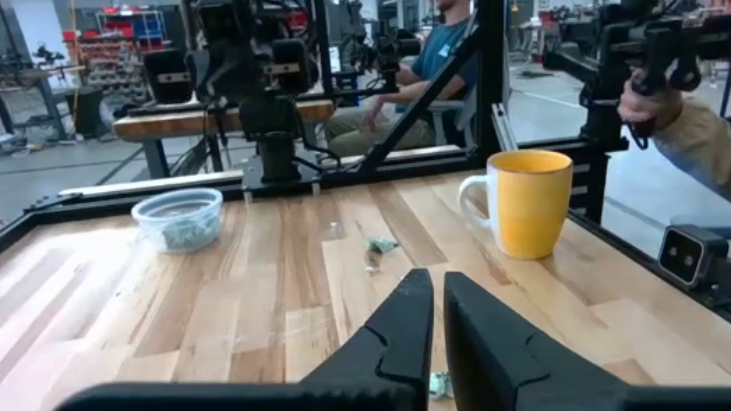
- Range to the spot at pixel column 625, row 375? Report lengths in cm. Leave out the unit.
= 30.7
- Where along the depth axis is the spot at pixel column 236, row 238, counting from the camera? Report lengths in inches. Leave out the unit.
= 23.6
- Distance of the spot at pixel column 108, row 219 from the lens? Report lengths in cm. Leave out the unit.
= 70.4
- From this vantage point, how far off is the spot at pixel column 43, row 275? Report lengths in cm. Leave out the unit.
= 55.0
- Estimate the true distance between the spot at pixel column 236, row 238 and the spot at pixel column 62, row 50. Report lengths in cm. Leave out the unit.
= 454.8
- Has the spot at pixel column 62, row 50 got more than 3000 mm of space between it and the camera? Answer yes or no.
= yes
